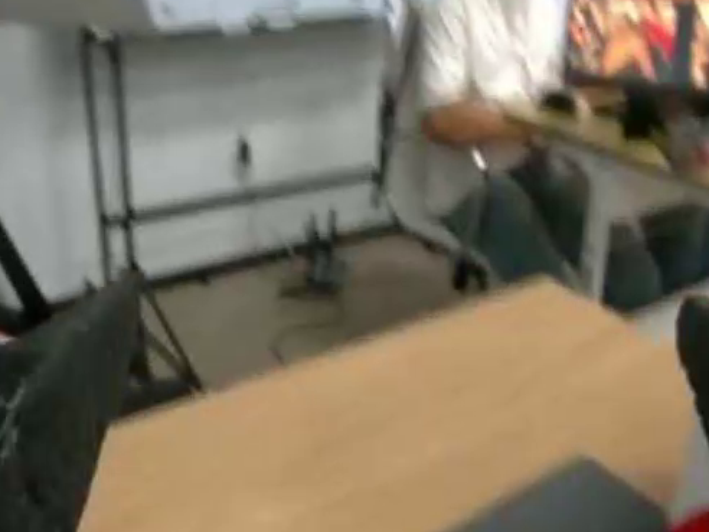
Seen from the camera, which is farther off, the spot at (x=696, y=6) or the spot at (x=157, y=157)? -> Of the spot at (x=696, y=6) and the spot at (x=157, y=157), the more remote from the camera is the spot at (x=157, y=157).
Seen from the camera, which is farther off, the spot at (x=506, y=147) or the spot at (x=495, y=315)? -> Of the spot at (x=506, y=147) and the spot at (x=495, y=315), the more remote from the camera is the spot at (x=506, y=147).
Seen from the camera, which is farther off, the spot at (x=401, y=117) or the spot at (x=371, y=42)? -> Of the spot at (x=401, y=117) and the spot at (x=371, y=42), the more remote from the camera is the spot at (x=371, y=42).
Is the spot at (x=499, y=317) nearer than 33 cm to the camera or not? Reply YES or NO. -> NO
